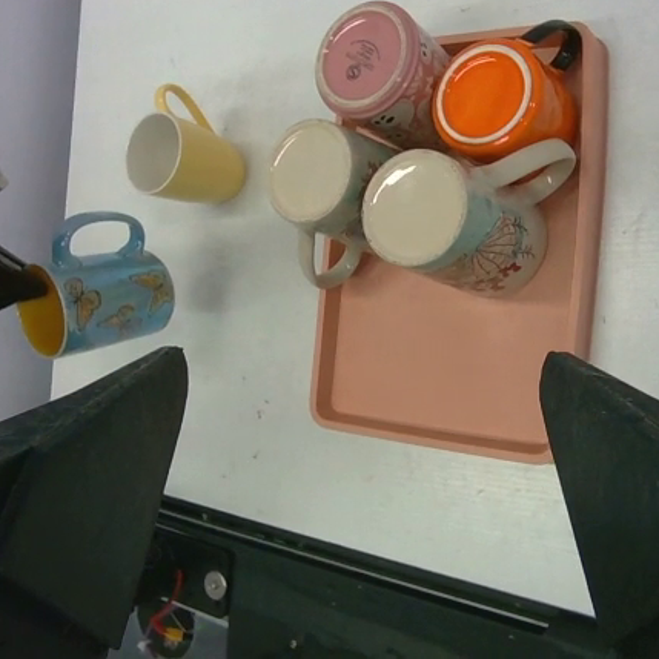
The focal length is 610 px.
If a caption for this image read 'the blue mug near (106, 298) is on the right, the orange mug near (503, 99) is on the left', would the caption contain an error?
yes

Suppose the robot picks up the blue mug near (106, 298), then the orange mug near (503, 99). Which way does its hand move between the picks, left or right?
right

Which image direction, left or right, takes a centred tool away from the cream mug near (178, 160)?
right

